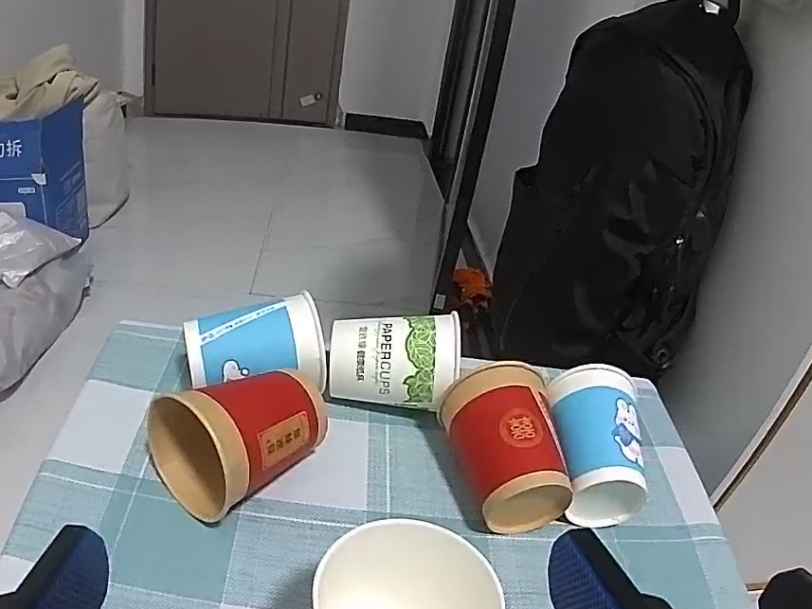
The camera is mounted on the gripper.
**Question:** If this image were projected onto a thin screen and watched from in front of the screen, would the blue rabbit cup at (x=598, y=446) appear to the left or right of the red cup at (x=238, y=441)?
Options: left | right
**Answer:** right

**Question:** If a spotlight crossed the photo starting at the right edge, would it light the blue rabbit cup at (x=598, y=446) after or before lighting the centre?
Options: after | before
**Answer:** before

**Question:** If the photo were rotated 360 degrees, which side would the black backpack at (x=622, y=190) end up on, right or left?
Options: right | left
**Answer:** right

